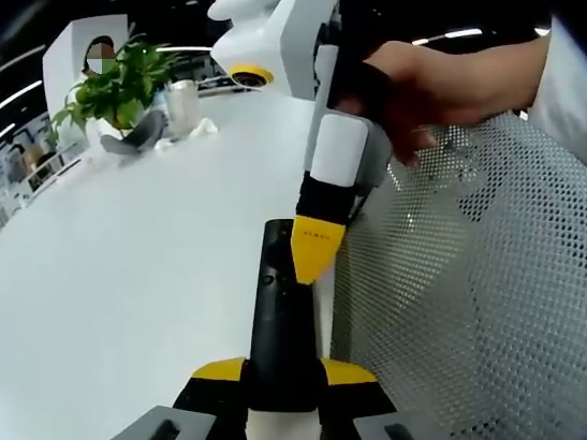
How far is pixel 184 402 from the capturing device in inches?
2.07

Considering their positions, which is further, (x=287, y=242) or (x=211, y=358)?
(x=287, y=242)

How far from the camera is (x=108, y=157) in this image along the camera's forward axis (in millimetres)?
480

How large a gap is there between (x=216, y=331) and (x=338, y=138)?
0.430 ft

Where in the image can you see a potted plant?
[116,83]

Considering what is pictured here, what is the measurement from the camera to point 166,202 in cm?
25.2

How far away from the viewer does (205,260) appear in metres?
0.177

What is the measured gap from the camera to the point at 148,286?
0.505ft

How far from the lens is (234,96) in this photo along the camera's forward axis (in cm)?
108.5

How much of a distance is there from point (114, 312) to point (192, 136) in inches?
17.05

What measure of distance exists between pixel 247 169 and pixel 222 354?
247 mm

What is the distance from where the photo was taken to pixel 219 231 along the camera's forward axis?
20.5 centimetres

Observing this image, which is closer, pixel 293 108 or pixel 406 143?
pixel 406 143

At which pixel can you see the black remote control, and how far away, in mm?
(283, 313), 121 mm

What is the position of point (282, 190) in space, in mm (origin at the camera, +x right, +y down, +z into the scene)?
(-12, -34, 260)

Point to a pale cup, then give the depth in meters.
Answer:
(182, 107), 0.442 meters

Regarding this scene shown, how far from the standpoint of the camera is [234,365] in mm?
83

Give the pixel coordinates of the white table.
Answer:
[114, 281]

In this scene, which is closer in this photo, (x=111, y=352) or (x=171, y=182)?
(x=111, y=352)

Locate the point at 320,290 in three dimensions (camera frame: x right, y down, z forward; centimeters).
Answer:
(1.9, 4.9, 15.5)

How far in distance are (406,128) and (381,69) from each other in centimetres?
4.1
